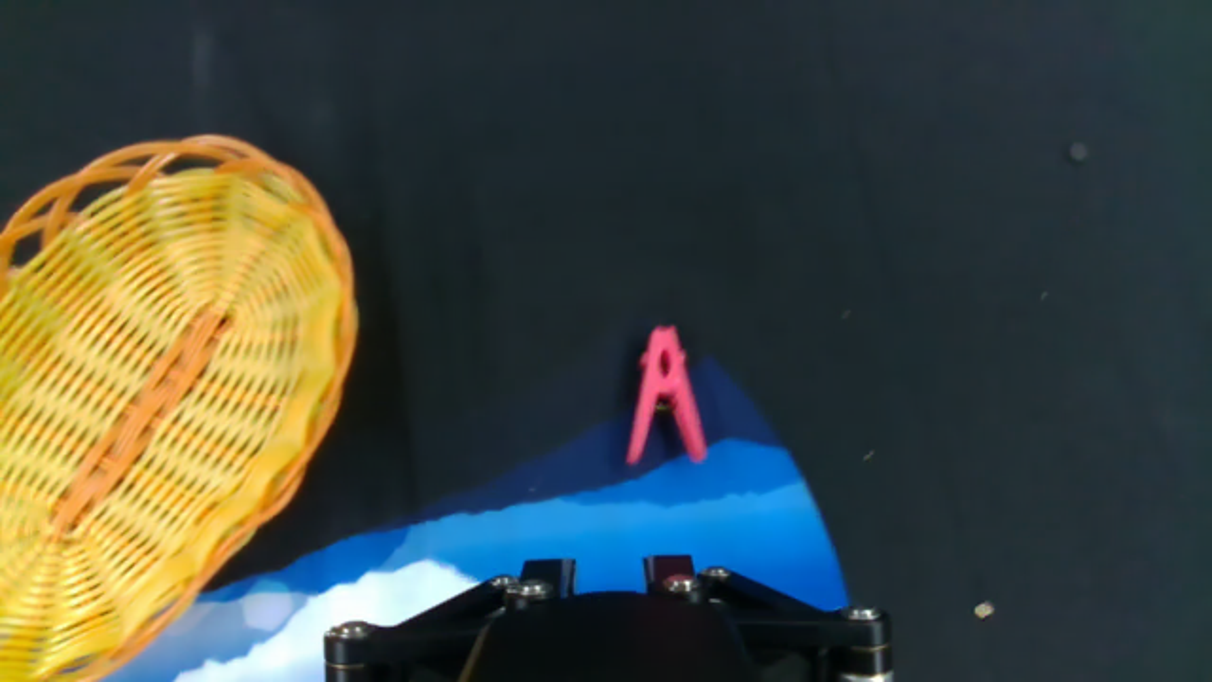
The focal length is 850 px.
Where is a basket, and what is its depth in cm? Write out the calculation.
Position in the image: (178, 315)
Opposite edges: (178, 143), (178, 614)
Apparent size = 614 - 143 = 471 px
True size ≈ 17.2 cm
Distance from the camera = focal length × true size / apparent size = 850 × 17.2 / 471 = 31.0 cm
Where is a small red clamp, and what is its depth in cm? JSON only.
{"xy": [667, 394], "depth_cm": 35.5}
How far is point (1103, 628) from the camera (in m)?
0.345
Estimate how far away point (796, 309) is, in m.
0.373
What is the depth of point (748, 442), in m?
0.356
